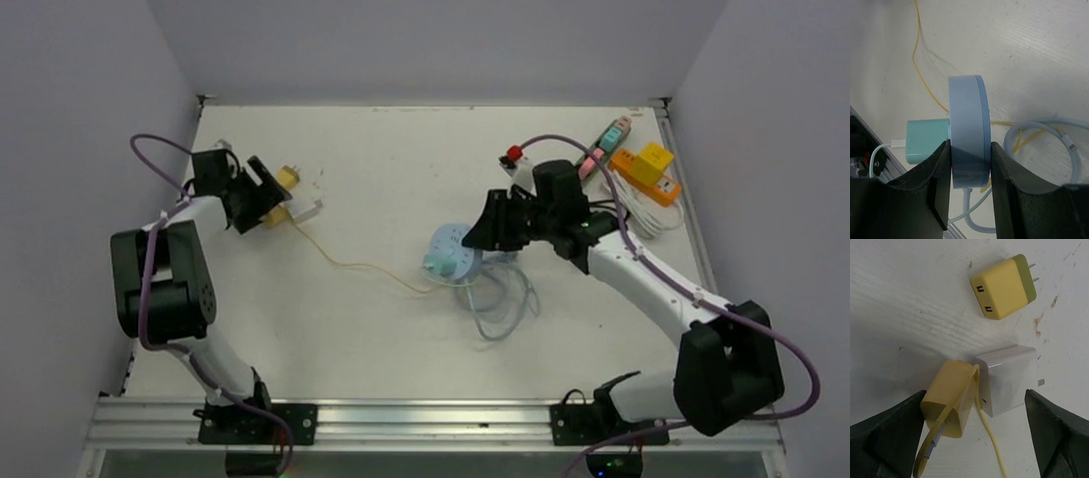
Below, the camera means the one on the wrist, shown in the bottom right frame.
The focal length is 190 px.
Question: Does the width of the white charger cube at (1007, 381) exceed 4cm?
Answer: Yes.

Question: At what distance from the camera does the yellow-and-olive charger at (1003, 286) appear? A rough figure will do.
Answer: Roughly 15cm.

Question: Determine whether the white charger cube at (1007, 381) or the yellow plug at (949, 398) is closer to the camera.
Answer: The yellow plug sits closer.

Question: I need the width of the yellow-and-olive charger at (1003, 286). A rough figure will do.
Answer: Probably around 5cm.

